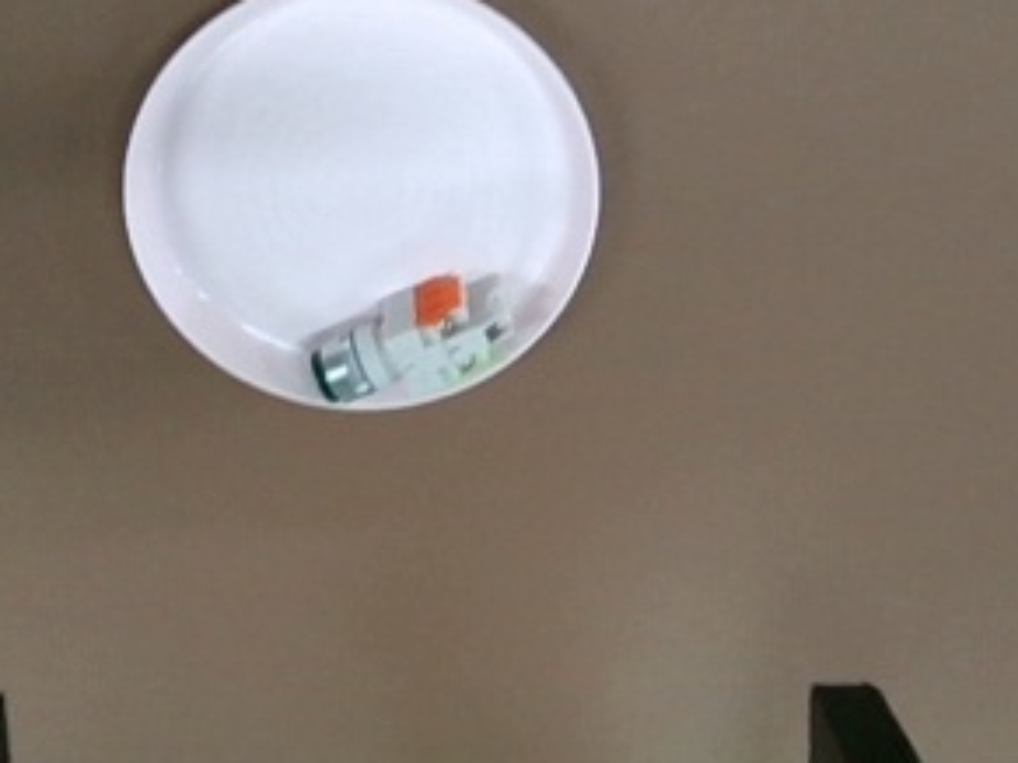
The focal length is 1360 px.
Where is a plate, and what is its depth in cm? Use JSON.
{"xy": [348, 141], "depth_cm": 53.3}
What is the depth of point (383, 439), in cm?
59.4
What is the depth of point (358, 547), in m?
0.616
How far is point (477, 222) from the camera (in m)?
0.551
